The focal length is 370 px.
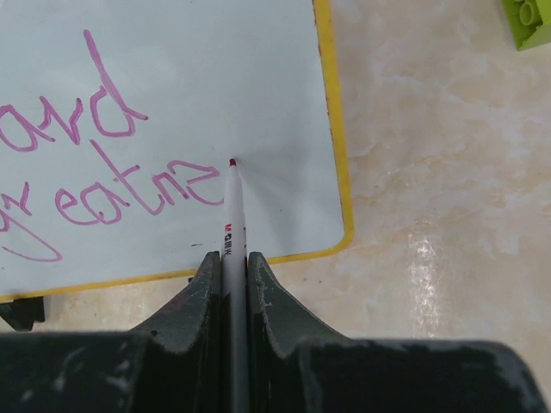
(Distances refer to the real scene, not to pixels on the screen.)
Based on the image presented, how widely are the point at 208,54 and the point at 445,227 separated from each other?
7.23 inches

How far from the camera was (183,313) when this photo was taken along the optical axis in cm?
8.3

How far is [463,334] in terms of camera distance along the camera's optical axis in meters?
0.240

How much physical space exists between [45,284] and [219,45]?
0.218 m

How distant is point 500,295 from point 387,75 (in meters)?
0.159

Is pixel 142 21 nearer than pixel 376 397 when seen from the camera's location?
No

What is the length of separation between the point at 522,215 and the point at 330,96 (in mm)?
161

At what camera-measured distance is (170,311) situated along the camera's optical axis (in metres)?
0.084

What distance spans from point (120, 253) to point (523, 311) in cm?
25.3

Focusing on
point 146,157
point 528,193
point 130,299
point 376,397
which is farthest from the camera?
point 130,299

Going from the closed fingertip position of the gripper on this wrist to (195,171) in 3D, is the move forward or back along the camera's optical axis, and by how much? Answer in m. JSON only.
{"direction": "forward", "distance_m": 0.038}

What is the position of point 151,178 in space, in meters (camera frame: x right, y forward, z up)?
(-0.065, 0.190, 0.015)

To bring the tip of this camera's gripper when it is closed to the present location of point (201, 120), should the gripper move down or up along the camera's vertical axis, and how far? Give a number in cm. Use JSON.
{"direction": "up", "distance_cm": 6.0}

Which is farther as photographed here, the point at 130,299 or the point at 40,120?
the point at 130,299

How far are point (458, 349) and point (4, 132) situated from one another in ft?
0.669

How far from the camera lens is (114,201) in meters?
0.201

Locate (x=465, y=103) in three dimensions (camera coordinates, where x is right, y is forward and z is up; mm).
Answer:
(123, 250, 67)

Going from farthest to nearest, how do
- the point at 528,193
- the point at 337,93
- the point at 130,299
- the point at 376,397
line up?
the point at 130,299 → the point at 528,193 → the point at 337,93 → the point at 376,397

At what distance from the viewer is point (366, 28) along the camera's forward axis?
0.863 ft

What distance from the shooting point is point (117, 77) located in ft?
0.495

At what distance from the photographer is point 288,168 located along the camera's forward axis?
18.6cm

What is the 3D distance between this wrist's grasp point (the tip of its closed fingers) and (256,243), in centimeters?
7.9

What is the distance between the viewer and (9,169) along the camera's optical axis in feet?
0.602

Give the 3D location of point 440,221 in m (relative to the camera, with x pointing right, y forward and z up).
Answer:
(0.105, 0.247, -0.010)

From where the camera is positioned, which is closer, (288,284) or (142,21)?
(142,21)

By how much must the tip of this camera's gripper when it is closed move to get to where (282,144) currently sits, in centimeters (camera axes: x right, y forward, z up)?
(1.8, 2.8, 5.0)

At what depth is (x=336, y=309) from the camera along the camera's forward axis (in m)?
0.252
